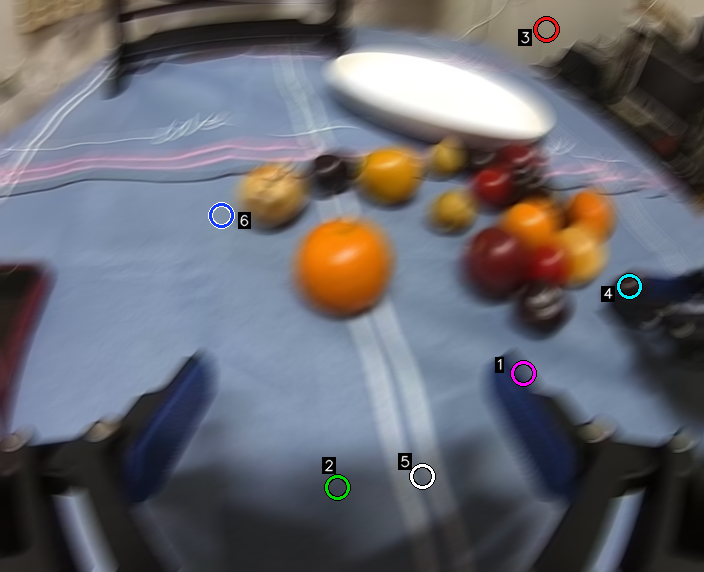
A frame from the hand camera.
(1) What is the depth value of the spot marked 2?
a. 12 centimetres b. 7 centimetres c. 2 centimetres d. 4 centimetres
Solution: a. 12 centimetres
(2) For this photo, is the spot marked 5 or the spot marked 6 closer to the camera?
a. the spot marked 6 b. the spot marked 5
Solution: b. the spot marked 5
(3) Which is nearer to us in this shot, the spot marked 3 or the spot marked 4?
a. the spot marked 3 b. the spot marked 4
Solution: b. the spot marked 4
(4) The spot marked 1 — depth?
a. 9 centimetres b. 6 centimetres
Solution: a. 9 centimetres
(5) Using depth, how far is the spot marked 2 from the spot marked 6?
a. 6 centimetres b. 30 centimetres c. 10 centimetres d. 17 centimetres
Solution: d. 17 centimetres
